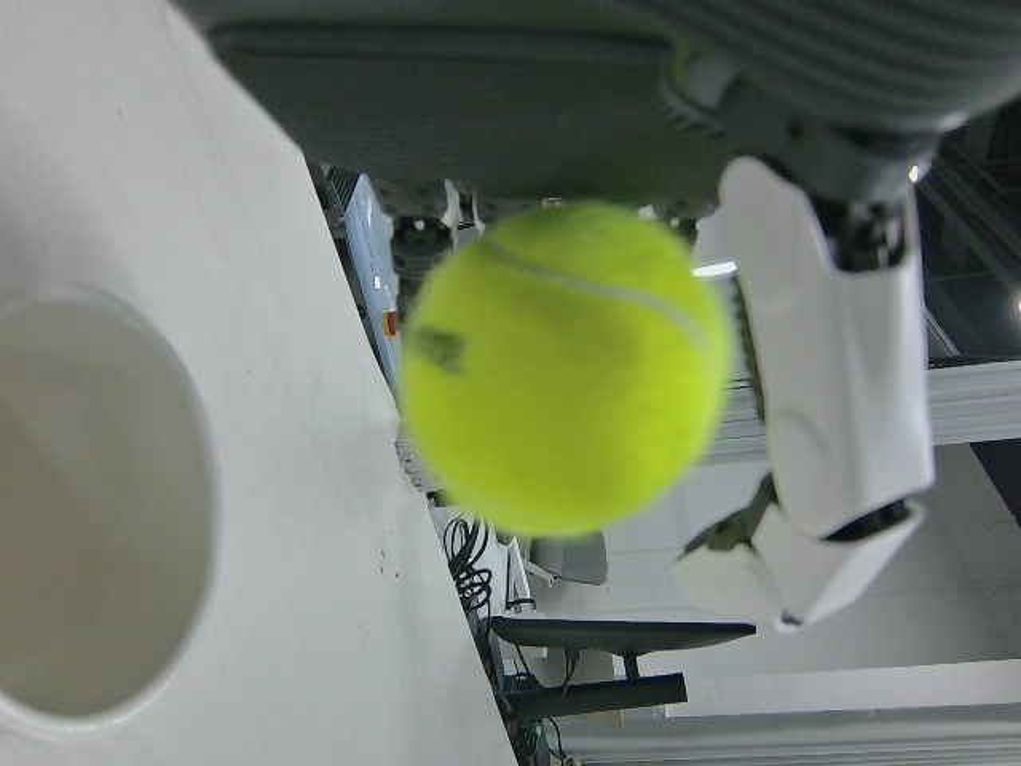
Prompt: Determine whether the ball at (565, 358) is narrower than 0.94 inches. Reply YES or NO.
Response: NO

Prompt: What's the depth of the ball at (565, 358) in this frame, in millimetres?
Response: 92 millimetres

